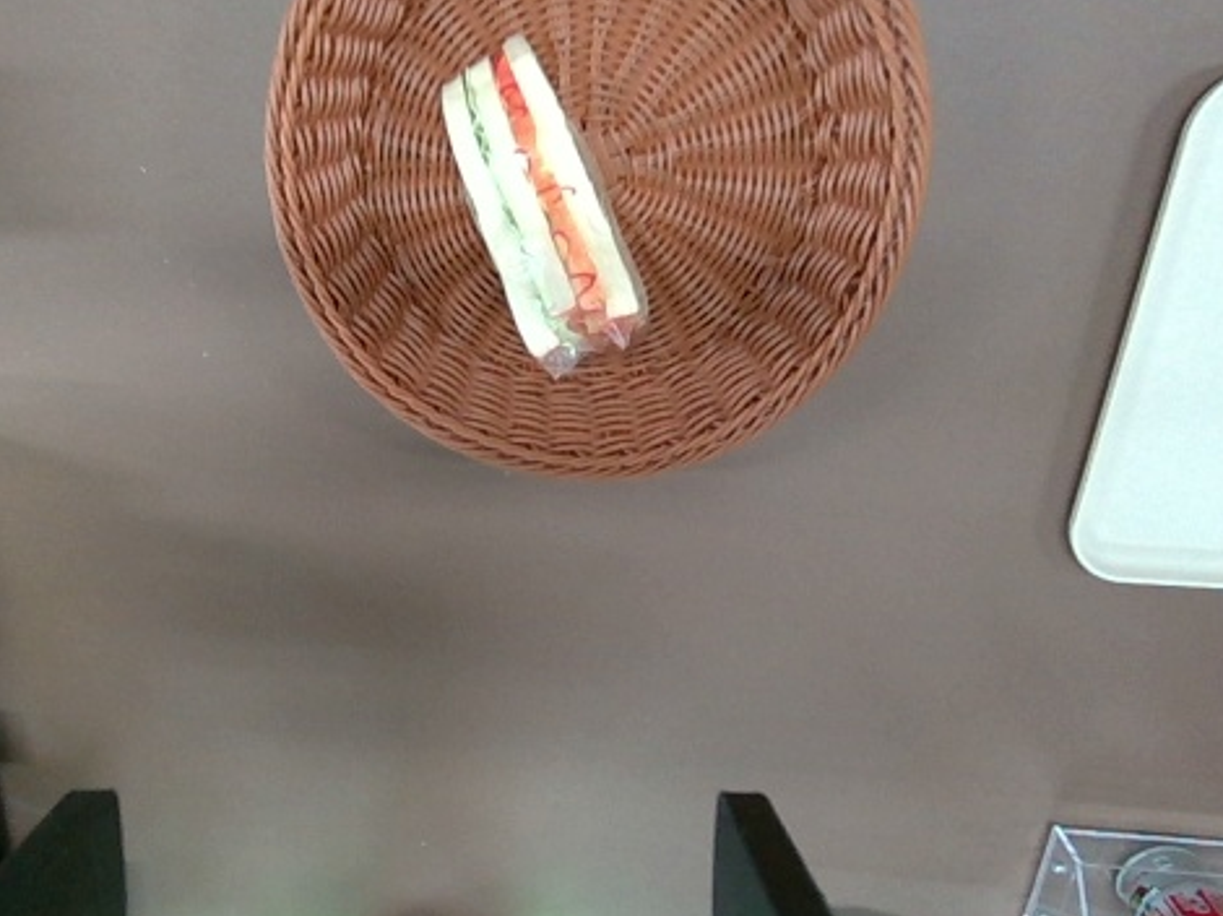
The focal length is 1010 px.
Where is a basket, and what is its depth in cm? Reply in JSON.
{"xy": [781, 238], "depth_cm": 49.8}
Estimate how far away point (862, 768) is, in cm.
62.6
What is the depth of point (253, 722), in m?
0.653
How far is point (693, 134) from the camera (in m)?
0.480
